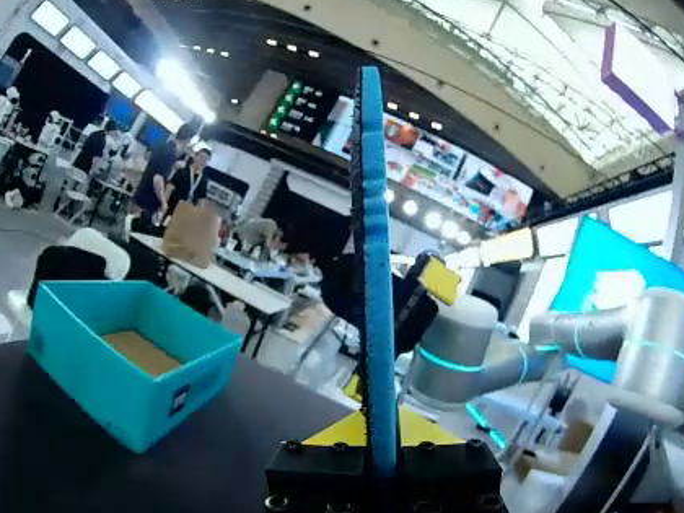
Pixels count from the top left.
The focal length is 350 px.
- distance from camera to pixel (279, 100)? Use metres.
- about 6.578 m
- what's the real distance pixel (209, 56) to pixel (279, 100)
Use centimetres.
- about 210.8 cm
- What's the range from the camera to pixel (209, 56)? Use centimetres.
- about 635.1 cm
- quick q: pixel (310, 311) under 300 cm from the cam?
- no
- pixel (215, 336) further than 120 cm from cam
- no
